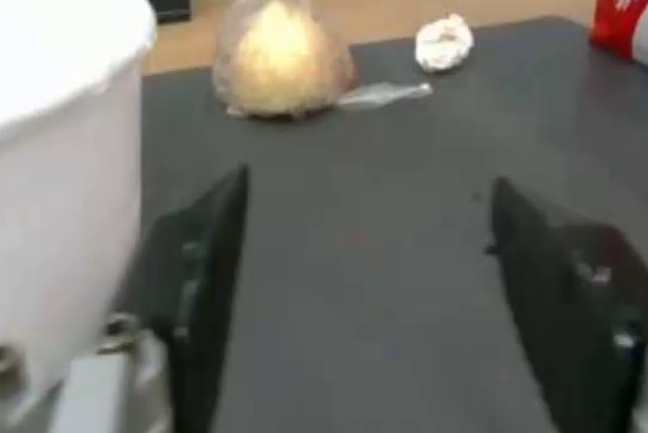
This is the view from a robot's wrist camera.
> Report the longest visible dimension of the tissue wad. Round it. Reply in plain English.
In real life, the tissue wad is about 5 cm long.
